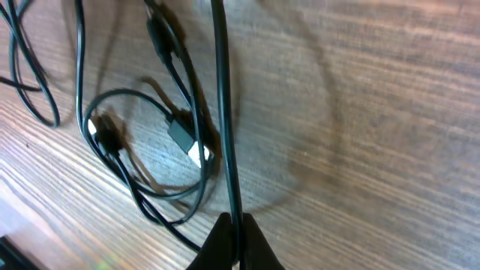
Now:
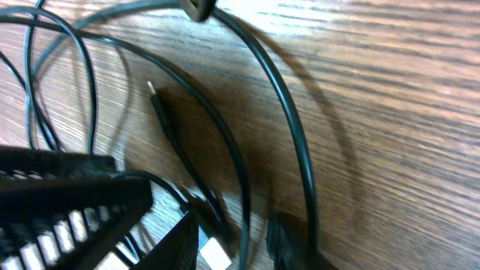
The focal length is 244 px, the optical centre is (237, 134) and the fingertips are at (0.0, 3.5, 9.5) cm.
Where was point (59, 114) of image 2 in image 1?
[47, 52]
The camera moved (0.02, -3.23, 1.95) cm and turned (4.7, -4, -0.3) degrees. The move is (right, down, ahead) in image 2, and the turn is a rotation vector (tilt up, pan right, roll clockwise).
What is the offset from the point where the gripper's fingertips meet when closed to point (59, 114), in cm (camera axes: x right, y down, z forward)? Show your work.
Match in image 1: (47, 52)
Lens distortion: small
Without the rotation = (47, 52) rotated by (-4.7, 4, 0.3) degrees = (77, 76)
Disparity in y = 76 − 114 = -38 px
Pixels from centre = 76 − 134 = -58 px
Depth = (focal length × move down − pixels from centre × move ahead) ÷ disparity = (244 × (-3.23) − (-58) × 1.95) ÷ (-38) = (-788.12 − (-113.1)) ÷ (-38) = -675.02 ÷ (-38) = 17.8 cm
Right of the camera ≈ -13.2 cm
Down from the camera ≈ -1.5 cm
Offset = (right, down, depth) − fingertips = (-13.2, -1.5, 17.8) − (0.0, 3.5, 9.5) = (-13.2, -5.0, 8.3) cm
Between the fingers? no
